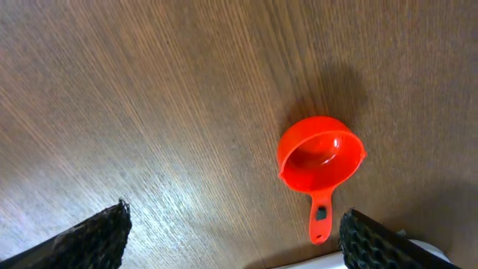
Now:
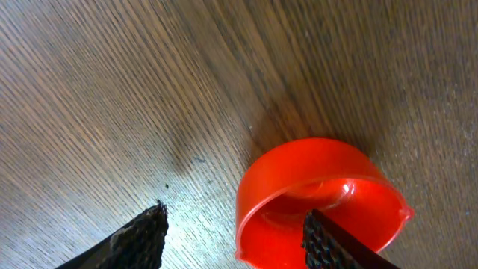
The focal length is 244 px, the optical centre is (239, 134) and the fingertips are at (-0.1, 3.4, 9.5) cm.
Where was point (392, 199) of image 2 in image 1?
[357, 148]
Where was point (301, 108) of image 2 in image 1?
[315, 100]
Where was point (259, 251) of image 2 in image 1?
[289, 176]
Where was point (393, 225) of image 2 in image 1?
[356, 162]
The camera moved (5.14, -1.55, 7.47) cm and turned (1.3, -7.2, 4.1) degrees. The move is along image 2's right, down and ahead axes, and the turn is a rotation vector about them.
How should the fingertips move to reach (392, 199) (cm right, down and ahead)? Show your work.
Match in image 1: (357, 148)
Lens distortion: small
Without the rotation = (357, 148) rotated by (-1.3, 7.2, -4.1) degrees = (399, 145)
Disparity in y = 145 - 199 = -54 px
Pixels from centre = 145 - 134 = 11 px
Depth = (focal length × move down - pixels from centre × move ahead) / disparity = (244 × (-1.55) - 11 × 7.47) / (-54) = (-378.2 - 82.17) / (-54) = -460.37 / (-54) = 8.5 cm
Right of the camera = (x - centre x) × depth / focal length = (392 - 239) × 8.5 / 244 = 5.3 cm
Down from the camera = (y - centre y) × depth / focal length = (199 - 134) × 8.5 / 244 = 2.3 cm
Offset = (right, down, depth) - fingertips = (5.3, 2.3, 8.5) - (-0.1, 3.4, 9.5) = (5.4, -1.1, -1.0) cm
Would the fingertips close on that exact spot? no
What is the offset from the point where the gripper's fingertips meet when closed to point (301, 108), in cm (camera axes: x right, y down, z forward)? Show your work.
Match in image 1: (315, 100)
Lens distortion: small
Without the rotation = (315, 100) rotated by (-1.3, 7.2, -4.1) degrees = (347, 97)
Disparity in x = 347 - 301 = 46 px
Pixels from centre = 347 - 239 = 108 px
Depth = (focal length × move right - pixels from centre × move ahead) / disparity = (244 × 5.14 - 108 × 7.47) / 46 = (1254.16 - 806.76) / 46 = 447.4 / 46 = 9.7 cm
Right of the camera = (x - centre x) × depth / focal length = (301 - 239) × 9.7 / 244 = 2.5 cm
Down from the camera = (y - centre y) × depth / focal length = (108 - 134) × 9.7 / 244 = -1.0 cm
Offset = (right, down, depth) - fingertips = (2.5, -1.0, 9.7) - (-0.1, 3.4, 9.5) = (2.6, -4.4, 0.2) cm
Would the fingertips close on that exact spot? no
